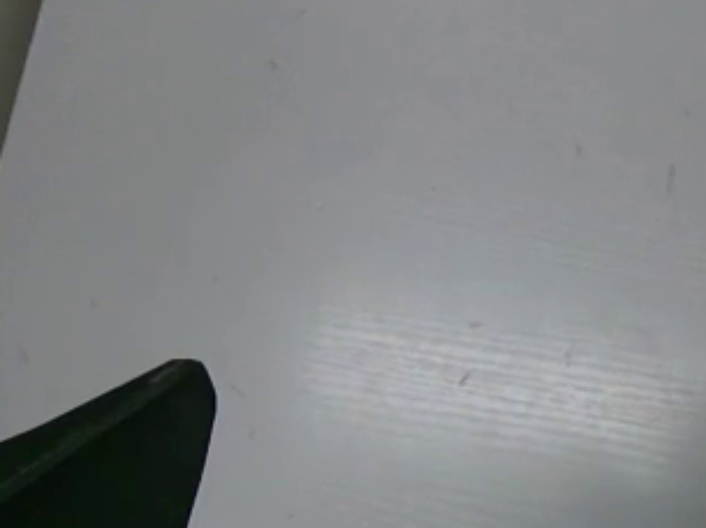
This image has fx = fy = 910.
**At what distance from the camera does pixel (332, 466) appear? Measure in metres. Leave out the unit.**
0.44

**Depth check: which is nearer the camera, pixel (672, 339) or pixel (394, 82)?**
pixel (672, 339)

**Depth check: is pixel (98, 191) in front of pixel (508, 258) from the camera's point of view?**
no

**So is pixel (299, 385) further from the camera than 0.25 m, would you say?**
yes

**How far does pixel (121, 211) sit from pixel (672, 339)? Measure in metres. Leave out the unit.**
0.29

